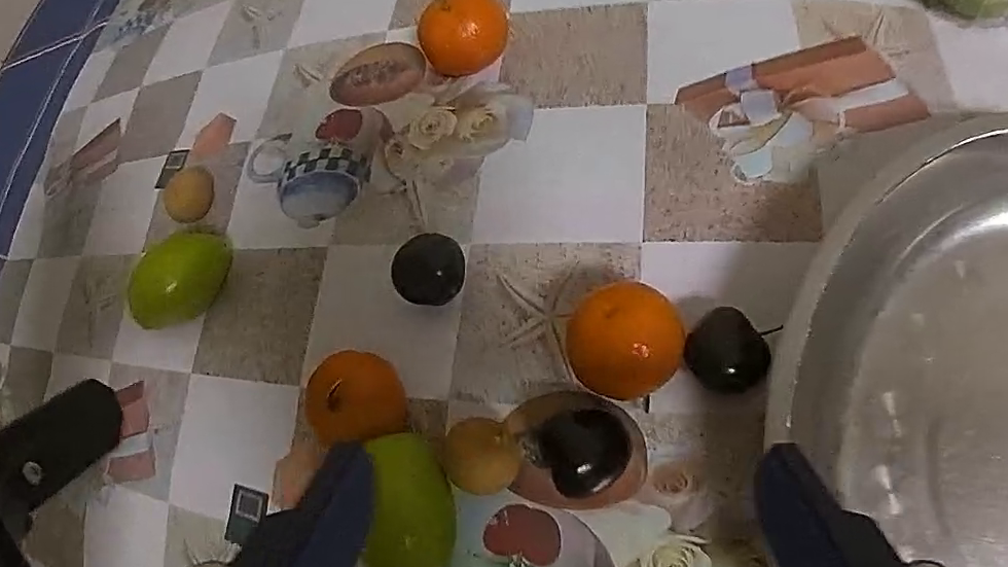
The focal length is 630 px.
<question>Between the dark fruit seen at (429,264) and the orange seen at (623,344), which one has the shorter length in reality?</question>
<answer>The dark fruit.</answer>
<question>For the orange seen at (623,344) to end up at the dark fruit seen at (429,264), does it shift right or left?</question>
<answer>Left.</answer>
